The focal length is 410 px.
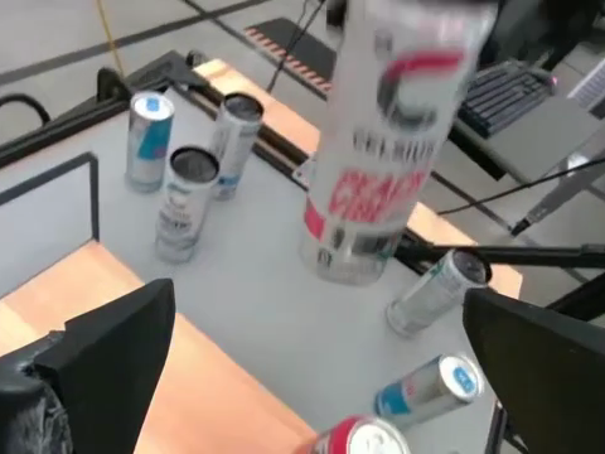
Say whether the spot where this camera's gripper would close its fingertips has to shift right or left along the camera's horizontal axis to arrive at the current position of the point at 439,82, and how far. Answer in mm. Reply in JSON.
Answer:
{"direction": "right", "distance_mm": 47}

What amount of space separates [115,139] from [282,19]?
2.734 m

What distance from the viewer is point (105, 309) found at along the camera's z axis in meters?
0.083

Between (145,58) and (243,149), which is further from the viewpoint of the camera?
(145,58)

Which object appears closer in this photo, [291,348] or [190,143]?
[291,348]

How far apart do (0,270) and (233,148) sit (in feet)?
0.999

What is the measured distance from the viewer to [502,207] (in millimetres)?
2463

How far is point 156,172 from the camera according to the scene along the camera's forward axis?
0.554 metres

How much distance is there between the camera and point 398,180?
0.189m

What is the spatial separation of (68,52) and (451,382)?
2.254 metres

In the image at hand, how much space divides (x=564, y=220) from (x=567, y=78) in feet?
3.379

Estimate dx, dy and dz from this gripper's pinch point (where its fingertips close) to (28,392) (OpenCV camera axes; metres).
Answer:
(-0.041, 0.003, -0.057)

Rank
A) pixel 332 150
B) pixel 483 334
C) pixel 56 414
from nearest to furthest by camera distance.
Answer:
pixel 56 414 → pixel 483 334 → pixel 332 150

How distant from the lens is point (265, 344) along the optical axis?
49.7cm

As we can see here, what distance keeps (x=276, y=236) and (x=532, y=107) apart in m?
0.857

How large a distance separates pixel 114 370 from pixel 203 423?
0.349m

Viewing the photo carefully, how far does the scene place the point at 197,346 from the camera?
1.389ft

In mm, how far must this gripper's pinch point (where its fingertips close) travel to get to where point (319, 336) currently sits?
441

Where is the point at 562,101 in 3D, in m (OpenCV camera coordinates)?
(0.747, -0.361, 1.213)

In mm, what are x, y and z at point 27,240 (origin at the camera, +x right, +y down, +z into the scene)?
(-321, 15, 453)

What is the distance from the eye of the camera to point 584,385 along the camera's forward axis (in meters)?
0.071

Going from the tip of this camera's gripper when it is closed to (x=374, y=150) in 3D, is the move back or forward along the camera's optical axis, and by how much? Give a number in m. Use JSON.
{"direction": "forward", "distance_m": 0.071}

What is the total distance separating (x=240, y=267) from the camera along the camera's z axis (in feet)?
1.808

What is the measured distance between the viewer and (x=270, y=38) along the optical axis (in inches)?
107.40

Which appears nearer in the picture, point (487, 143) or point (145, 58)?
point (487, 143)

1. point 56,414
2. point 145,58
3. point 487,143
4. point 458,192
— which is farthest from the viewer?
point 458,192

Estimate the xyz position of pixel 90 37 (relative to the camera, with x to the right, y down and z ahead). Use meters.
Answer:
(-1.120, -0.999, 2.078)
